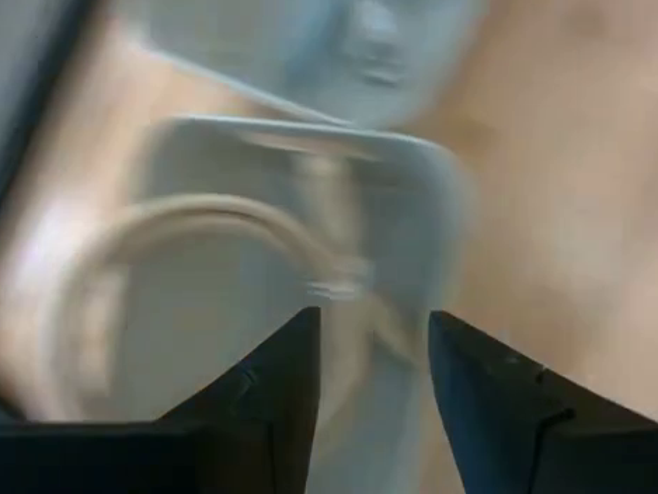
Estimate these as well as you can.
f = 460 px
distance from camera to the surface at x=379, y=465 ... 238 mm.
the surface at x=646, y=282 distance from the surface at x=277, y=382 ... 210 mm.
the surface at x=13, y=149 depth ... 309 mm.
sensor-to-surface at x=277, y=382 distance ... 69 mm.
the surface at x=41, y=132 z distance from camera ... 317 mm.
distance from camera to the surface at x=502, y=199 ... 229 mm.
